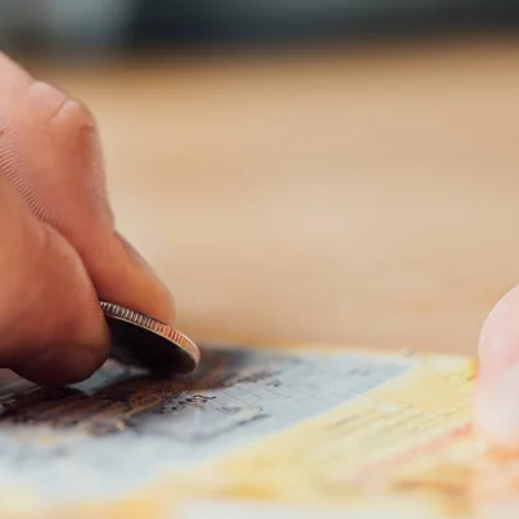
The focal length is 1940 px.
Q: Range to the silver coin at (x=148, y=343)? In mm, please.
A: Roughly 278 millimetres.
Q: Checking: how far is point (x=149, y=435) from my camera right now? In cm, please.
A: Around 24.7 centimetres.
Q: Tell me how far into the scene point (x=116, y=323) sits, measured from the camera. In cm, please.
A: I'd say 27.1 centimetres.
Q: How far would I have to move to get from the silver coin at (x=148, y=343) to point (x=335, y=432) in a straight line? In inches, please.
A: Close to 1.6 inches.
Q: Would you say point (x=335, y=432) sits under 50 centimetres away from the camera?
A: yes
